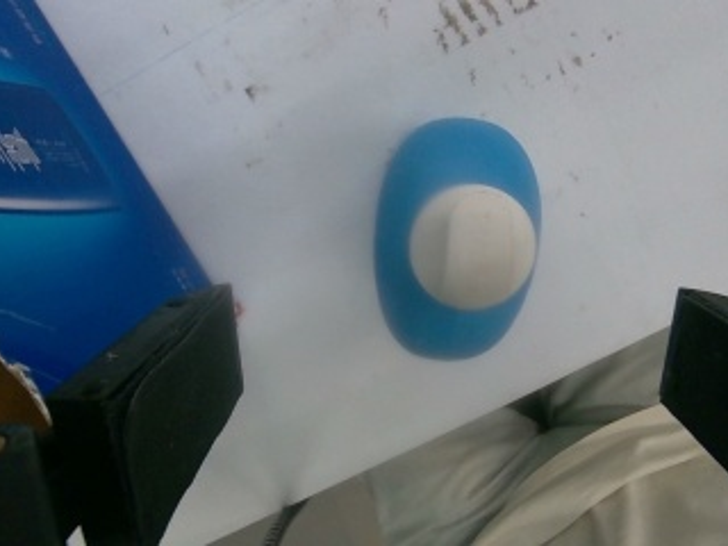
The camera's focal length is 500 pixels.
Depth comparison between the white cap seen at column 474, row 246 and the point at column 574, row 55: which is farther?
the point at column 574, row 55
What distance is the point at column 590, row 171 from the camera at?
298 millimetres
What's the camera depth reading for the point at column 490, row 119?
295 millimetres
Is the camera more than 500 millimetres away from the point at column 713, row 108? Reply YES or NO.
NO
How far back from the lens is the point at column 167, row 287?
276 millimetres
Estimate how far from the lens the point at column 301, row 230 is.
318 millimetres
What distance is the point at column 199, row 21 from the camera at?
293 millimetres
